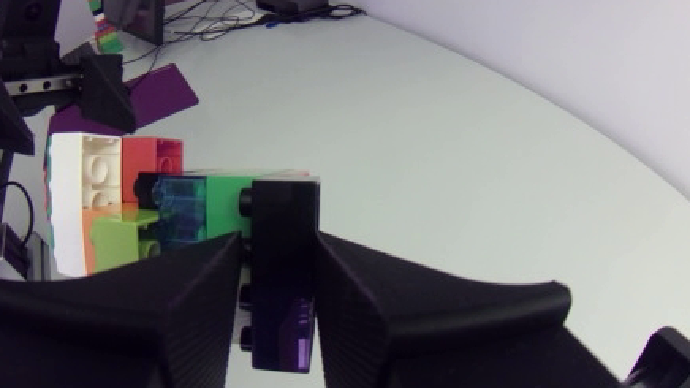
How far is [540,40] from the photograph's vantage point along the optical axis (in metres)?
0.573

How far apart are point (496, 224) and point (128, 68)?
2.988ft

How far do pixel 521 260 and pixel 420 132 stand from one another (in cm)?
25.9

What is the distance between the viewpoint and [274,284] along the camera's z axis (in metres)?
0.117

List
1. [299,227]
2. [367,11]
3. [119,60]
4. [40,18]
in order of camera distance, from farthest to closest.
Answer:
[367,11], [119,60], [40,18], [299,227]

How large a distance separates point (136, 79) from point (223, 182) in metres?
0.796

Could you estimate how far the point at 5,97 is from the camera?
120mm

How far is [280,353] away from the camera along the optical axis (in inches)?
4.76

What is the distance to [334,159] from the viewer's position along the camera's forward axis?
51.6 cm

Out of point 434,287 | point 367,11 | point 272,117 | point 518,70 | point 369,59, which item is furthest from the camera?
point 367,11

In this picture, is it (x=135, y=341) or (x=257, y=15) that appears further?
(x=257, y=15)

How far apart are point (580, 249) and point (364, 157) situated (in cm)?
33.2

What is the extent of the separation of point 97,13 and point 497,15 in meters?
1.085

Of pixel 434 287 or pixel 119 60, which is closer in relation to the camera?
pixel 434 287

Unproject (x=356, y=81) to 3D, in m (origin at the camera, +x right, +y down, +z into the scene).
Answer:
(0.026, -0.213, 0.668)

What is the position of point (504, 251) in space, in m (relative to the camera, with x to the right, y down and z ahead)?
(0.191, 0.071, 0.398)

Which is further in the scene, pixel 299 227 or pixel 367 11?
pixel 367 11

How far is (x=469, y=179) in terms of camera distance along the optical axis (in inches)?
18.86

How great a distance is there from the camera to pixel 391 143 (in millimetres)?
538

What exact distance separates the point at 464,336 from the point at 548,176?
51.4 centimetres

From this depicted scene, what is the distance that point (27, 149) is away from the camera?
124 mm

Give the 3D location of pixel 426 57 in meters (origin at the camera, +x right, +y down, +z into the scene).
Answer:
(0.186, -0.287, 0.732)

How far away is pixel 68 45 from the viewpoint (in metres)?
1.777
